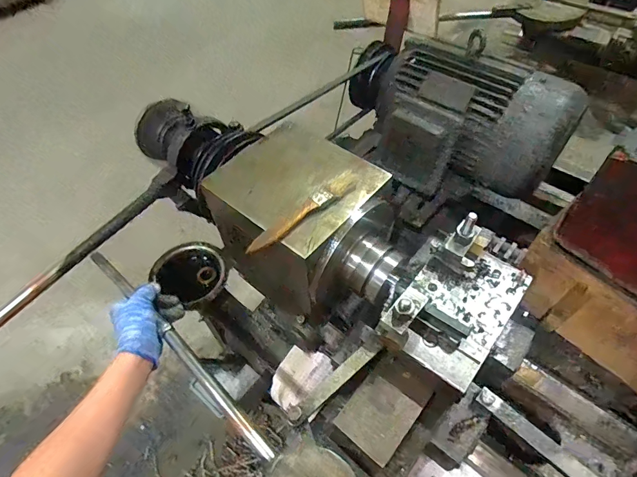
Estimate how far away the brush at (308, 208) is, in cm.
41.2
